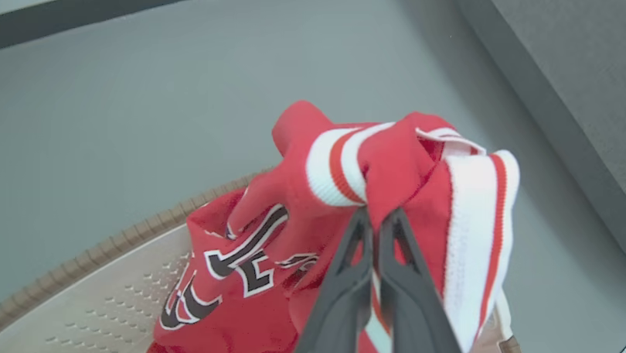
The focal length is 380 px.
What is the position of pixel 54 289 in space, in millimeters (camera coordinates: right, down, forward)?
(-139, 61, 217)

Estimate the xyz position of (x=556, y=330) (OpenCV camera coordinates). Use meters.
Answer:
(0.261, 0.166, 0.357)

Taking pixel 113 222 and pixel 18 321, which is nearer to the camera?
pixel 18 321

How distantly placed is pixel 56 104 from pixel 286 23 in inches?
10.00

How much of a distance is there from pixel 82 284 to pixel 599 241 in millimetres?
505

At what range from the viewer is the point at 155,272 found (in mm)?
257

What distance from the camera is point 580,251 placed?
39.4 cm

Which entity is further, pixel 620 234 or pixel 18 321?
pixel 620 234

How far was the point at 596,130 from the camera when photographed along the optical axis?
32.8cm

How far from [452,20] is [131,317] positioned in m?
0.502

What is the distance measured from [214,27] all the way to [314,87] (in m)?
0.131

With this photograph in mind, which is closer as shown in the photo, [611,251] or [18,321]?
[18,321]

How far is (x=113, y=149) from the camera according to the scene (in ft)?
1.279

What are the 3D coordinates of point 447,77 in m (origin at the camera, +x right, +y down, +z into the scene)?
(0.173, -0.127, 0.474)

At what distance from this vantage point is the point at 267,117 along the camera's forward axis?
42.3 centimetres

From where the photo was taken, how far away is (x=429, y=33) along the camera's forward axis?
19.56 inches

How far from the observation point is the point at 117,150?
0.390m

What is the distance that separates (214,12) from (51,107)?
0.196 metres

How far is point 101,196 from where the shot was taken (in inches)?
14.59

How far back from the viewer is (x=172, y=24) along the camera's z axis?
17.83 inches

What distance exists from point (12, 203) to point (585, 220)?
1.946ft
